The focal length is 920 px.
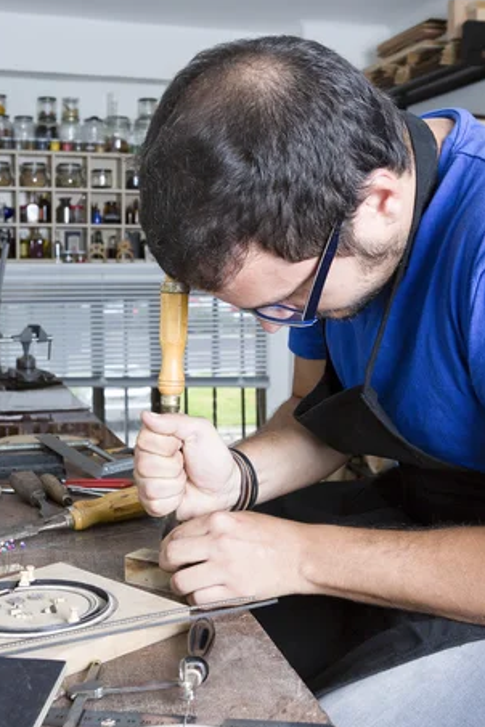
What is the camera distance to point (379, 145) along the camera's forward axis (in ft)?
3.66

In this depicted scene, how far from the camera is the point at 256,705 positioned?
2.91 ft

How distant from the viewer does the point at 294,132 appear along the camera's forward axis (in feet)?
3.34

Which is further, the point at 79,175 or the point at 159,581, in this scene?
the point at 79,175

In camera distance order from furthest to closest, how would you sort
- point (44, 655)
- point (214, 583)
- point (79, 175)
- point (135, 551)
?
point (79, 175), point (135, 551), point (214, 583), point (44, 655)

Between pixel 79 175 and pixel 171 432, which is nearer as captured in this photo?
pixel 171 432

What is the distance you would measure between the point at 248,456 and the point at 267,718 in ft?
2.58

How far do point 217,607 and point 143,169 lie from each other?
53cm

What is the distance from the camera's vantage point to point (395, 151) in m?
1.16

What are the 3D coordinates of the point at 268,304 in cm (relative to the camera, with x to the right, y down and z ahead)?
(3, -8, 120)

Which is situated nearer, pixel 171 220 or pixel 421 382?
pixel 171 220

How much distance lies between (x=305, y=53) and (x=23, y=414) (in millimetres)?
2048

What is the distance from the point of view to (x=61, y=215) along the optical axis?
691 cm

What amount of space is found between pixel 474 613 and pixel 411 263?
486 millimetres

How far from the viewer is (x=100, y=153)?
6895 millimetres

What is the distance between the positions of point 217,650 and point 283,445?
706 mm

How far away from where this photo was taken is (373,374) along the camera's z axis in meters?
1.43

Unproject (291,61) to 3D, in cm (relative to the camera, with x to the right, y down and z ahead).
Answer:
(6, -35, 106)

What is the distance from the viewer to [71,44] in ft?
21.4

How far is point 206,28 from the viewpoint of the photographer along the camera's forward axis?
6792 millimetres

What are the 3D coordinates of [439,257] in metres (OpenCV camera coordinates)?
(0.27, -0.15, 1.26)

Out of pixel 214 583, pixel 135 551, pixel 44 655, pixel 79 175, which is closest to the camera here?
pixel 44 655

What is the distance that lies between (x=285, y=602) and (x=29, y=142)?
596 cm
